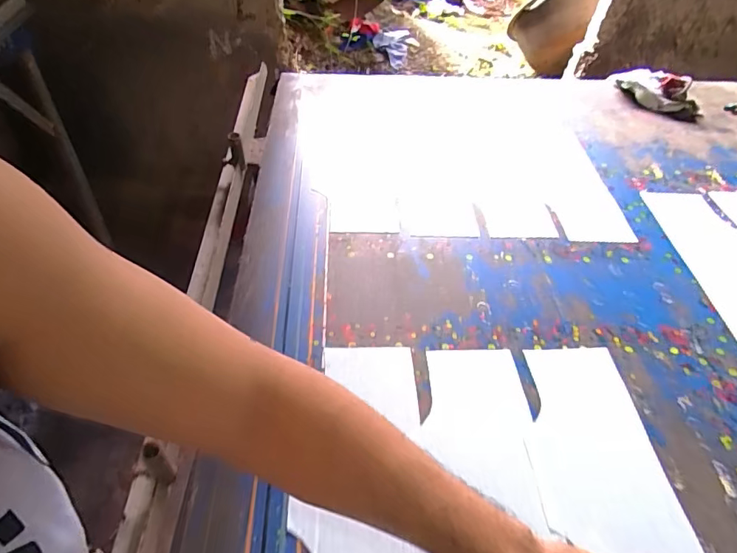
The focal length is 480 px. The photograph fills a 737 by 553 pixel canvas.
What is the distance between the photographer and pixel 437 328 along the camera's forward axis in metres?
0.616

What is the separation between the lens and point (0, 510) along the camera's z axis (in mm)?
240

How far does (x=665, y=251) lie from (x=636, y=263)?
66mm

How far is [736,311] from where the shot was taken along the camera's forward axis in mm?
679

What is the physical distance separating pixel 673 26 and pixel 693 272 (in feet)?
4.338

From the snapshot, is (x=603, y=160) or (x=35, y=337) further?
(x=603, y=160)

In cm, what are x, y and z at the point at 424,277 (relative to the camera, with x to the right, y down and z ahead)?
(7.4, -0.1, 67.0)

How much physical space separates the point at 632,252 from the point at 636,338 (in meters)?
0.163

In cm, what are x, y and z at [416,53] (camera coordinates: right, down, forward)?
(21.0, -101.1, 209.8)

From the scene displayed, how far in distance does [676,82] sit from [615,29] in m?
0.744

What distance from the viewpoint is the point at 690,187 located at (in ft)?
2.802

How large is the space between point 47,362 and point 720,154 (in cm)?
111.7

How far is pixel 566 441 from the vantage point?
539mm

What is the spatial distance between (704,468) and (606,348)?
5.77 inches

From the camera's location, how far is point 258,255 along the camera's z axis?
68.0cm

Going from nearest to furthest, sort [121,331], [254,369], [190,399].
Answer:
[121,331]
[190,399]
[254,369]

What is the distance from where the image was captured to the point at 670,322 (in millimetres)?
654

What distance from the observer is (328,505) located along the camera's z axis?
38.3cm

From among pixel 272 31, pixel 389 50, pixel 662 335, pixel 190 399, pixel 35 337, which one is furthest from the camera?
pixel 389 50

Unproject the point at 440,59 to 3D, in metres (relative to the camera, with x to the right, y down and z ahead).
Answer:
(0.323, -0.994, 2.126)

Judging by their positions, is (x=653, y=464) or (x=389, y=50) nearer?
(x=653, y=464)

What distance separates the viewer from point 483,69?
211.6cm
